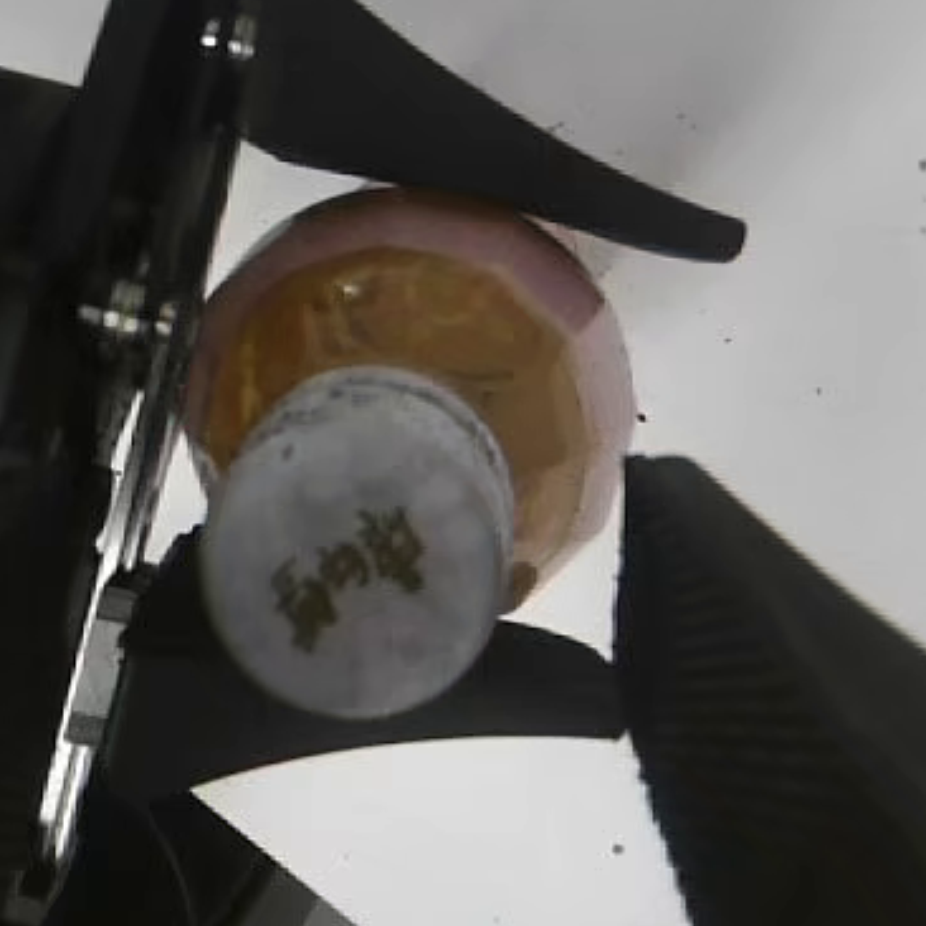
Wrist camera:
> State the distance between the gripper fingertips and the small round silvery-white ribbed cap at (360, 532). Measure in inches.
About 0.4in
